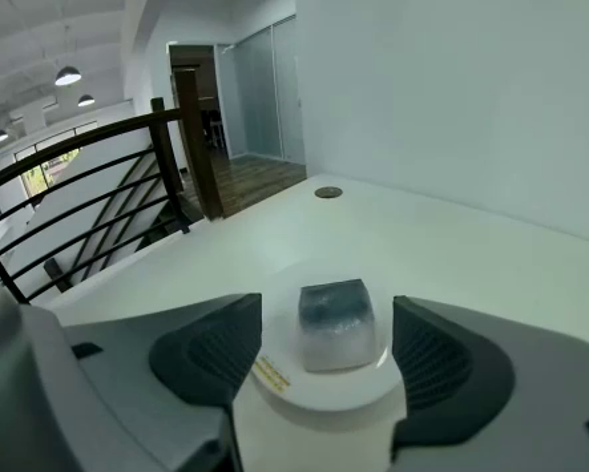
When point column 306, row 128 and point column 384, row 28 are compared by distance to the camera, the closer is point column 384, row 28.
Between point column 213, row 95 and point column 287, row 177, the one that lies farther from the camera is point column 213, row 95.
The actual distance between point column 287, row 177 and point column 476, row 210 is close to 2.90 metres.
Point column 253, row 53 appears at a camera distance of 2.82 metres.
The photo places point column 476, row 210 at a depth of 0.27 metres.
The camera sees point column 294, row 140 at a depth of 3.28 metres.
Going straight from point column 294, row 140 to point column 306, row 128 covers 3.12 metres.
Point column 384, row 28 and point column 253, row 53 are 4.06 metres apart.
